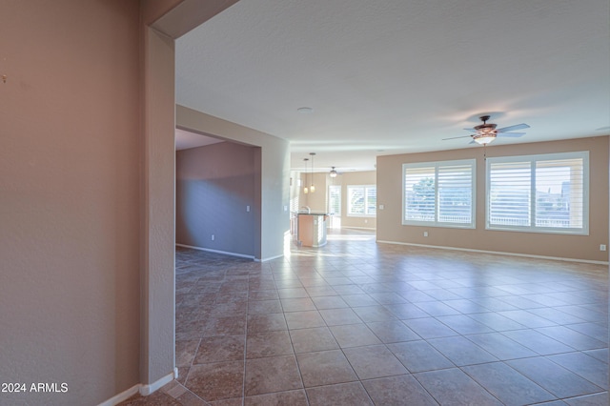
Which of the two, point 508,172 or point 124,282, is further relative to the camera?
point 508,172

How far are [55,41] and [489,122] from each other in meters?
5.42

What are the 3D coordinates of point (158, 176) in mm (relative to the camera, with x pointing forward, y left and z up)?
(1682, 990, 177)

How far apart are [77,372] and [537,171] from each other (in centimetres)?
805

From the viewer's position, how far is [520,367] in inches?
78.1

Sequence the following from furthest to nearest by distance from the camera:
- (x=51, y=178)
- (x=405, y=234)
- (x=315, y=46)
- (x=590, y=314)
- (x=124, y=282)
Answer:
1. (x=405, y=234)
2. (x=590, y=314)
3. (x=315, y=46)
4. (x=124, y=282)
5. (x=51, y=178)

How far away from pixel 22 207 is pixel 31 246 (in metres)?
0.20

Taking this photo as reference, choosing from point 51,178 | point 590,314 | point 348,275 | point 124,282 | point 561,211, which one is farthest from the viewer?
point 561,211

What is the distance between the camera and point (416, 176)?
7.27 meters

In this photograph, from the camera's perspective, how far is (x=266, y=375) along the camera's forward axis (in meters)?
1.89

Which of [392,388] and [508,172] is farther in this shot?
[508,172]

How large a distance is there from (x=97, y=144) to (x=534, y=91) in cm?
445

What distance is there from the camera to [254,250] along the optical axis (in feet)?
17.7

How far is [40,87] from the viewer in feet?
4.26

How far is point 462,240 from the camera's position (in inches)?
260

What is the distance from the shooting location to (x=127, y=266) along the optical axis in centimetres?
163

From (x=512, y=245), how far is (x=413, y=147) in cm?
335

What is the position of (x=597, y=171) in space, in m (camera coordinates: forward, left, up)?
(5.14, -6.04, 0.66)

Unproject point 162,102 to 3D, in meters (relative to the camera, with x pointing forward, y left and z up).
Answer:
(1.70, 0.98, 0.69)

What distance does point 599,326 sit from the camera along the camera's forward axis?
265cm

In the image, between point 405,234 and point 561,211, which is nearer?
point 561,211

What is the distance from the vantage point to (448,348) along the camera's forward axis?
224 centimetres

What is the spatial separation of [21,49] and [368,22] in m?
2.06
